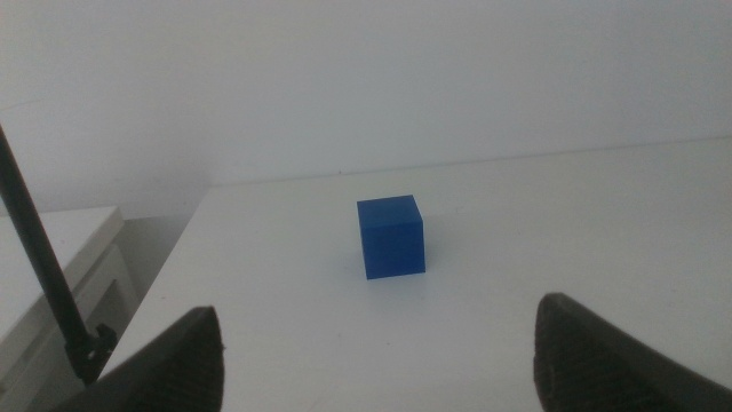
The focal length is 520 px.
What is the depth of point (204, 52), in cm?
57.3
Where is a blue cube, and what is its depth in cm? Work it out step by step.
Position in the image: (391, 237)
Edge pixels: (388, 198), (397, 274)
Apparent size = sqrt((397 - 388)^2 + (274 - 198)^2) = 77 px
Real size ≈ 6.6 cm
Depth = focal length * real size / apparent size = 520 * 6.6 / 77 = 44.6 cm
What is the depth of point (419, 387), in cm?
33.5
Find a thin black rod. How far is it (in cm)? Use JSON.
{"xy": [41, 258], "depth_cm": 40.8}
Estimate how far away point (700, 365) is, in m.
0.325
